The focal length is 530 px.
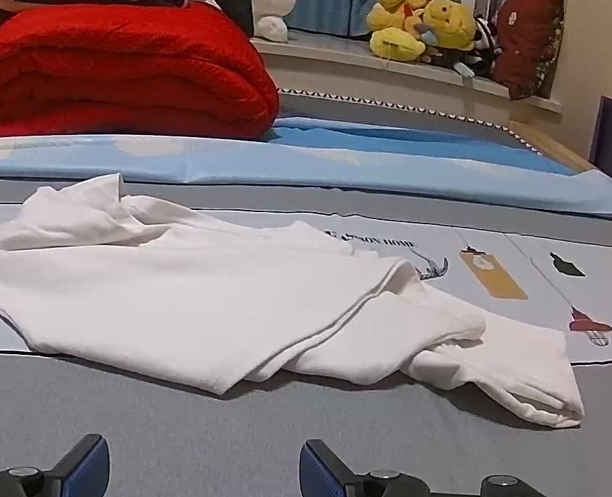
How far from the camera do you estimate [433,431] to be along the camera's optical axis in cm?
40.4

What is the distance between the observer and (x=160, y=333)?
17.81 inches

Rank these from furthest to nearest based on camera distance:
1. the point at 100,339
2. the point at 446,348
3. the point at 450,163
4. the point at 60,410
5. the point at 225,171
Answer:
the point at 450,163
the point at 225,171
the point at 446,348
the point at 100,339
the point at 60,410

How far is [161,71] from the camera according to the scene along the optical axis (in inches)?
34.81

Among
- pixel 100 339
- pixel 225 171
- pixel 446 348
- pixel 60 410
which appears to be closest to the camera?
pixel 60 410

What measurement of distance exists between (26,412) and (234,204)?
17.74 inches

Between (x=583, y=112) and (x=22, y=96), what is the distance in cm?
154.1

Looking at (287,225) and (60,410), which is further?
(287,225)

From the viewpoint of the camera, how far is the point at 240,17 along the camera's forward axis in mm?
1086

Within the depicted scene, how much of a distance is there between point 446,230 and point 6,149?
2.340 ft

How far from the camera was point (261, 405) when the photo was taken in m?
0.400

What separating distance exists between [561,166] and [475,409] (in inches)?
39.85

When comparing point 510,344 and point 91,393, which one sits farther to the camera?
point 510,344

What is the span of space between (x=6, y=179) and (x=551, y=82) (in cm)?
155.4

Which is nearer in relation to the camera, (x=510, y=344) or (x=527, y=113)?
(x=510, y=344)

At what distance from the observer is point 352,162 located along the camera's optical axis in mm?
928

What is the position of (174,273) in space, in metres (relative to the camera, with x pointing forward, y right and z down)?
(0.547, -0.137, 0.025)

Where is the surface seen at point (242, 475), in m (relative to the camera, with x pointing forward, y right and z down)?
(0.335, -0.040, 0.152)

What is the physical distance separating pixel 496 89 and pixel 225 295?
133.8 centimetres

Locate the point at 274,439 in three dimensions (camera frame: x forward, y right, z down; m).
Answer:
(0.369, -0.021, 0.137)

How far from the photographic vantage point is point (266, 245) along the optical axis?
25.00 inches

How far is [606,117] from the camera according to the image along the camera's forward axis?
1.353 metres

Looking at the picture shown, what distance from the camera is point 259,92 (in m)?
0.967
